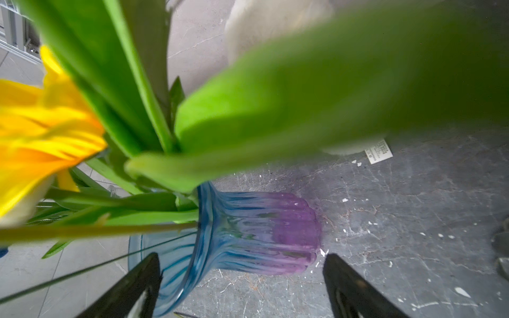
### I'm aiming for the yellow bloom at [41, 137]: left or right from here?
Easy: left.

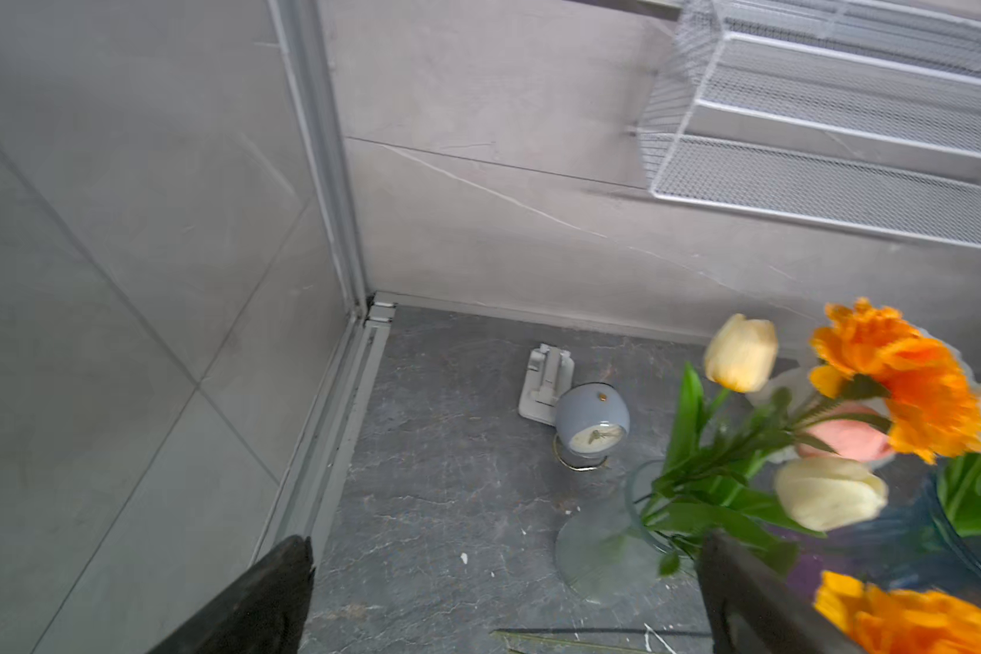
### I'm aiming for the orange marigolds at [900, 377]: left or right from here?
Easy: right.

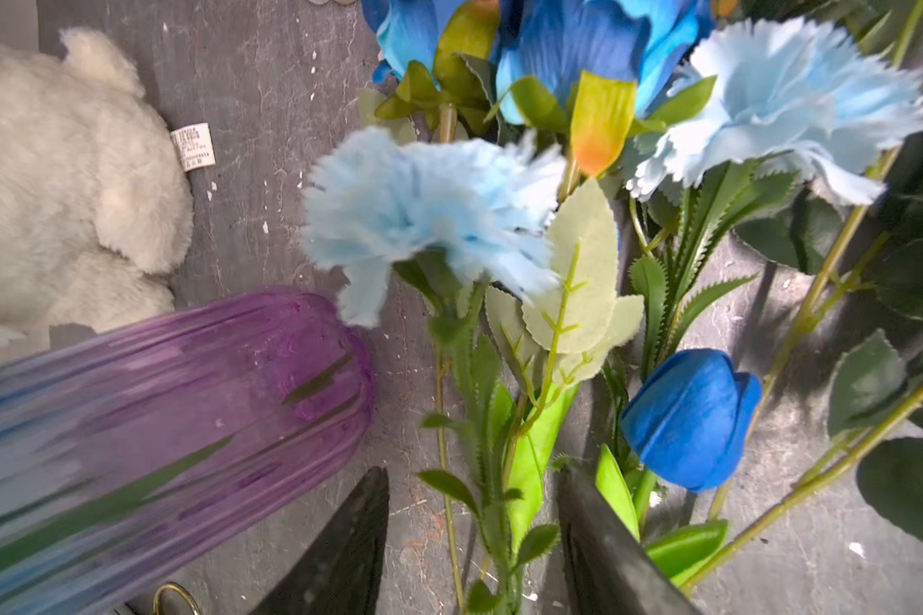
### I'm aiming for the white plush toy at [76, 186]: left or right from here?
Easy: left.

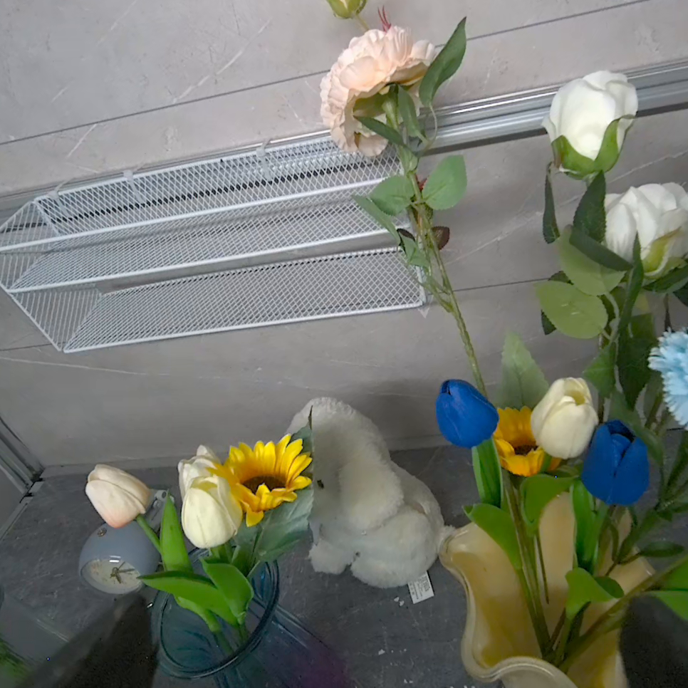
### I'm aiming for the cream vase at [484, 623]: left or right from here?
Easy: right.

